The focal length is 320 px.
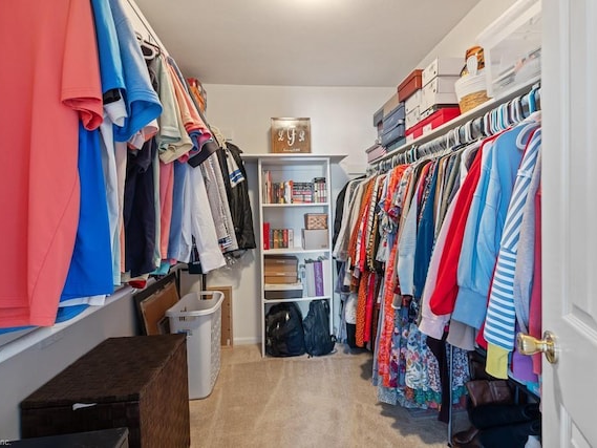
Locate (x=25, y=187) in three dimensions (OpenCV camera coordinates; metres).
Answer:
(-0.56, -0.08, 0.67)

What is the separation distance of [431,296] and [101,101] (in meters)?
1.09

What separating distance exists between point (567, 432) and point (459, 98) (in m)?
1.44

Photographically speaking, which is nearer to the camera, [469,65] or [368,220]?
[469,65]

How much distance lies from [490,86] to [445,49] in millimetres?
1075

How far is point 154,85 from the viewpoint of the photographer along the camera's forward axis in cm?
99

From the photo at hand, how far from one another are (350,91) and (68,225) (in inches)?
111

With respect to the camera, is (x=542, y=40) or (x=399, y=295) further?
(x=399, y=295)

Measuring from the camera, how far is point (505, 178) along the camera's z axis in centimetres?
95

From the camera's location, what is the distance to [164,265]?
1252 millimetres

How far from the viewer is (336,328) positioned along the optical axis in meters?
2.84

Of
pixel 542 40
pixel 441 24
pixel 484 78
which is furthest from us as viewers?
pixel 441 24

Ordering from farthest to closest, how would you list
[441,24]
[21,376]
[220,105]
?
[220,105], [441,24], [21,376]

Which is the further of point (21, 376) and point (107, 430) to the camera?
point (21, 376)

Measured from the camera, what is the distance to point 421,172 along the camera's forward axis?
1.52 meters

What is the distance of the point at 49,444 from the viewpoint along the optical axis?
853 mm

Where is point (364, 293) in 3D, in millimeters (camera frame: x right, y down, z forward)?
(459, 478, 2181)

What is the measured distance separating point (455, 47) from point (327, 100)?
1.19 meters

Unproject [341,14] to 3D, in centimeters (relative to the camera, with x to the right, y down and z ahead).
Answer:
(26, -127, 192)

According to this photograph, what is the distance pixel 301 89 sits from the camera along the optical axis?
2950 mm

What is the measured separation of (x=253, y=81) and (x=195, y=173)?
72.1 inches

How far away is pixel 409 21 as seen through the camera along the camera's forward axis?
1994 millimetres

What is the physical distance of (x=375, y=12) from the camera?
1.90 meters
